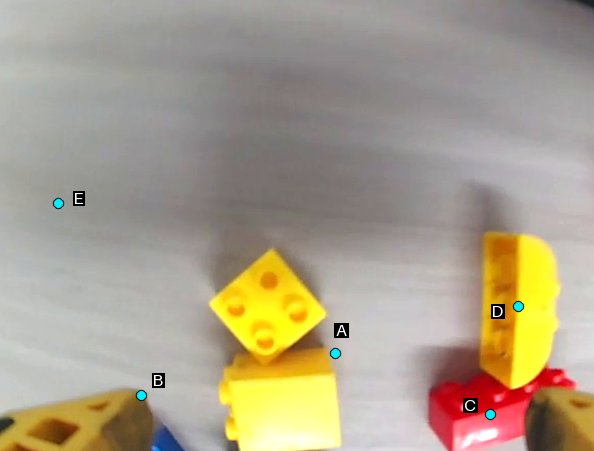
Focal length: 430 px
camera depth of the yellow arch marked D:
6 inches
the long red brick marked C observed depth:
6 inches
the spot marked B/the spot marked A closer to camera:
the spot marked B
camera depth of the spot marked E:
7 inches
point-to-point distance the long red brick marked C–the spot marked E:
8 inches
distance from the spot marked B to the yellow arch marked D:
5 inches
